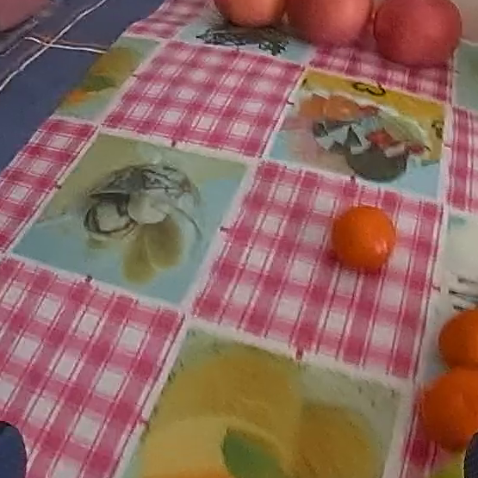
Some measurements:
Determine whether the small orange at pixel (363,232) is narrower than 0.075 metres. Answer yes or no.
yes

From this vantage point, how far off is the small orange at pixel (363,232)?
approximately 274 millimetres

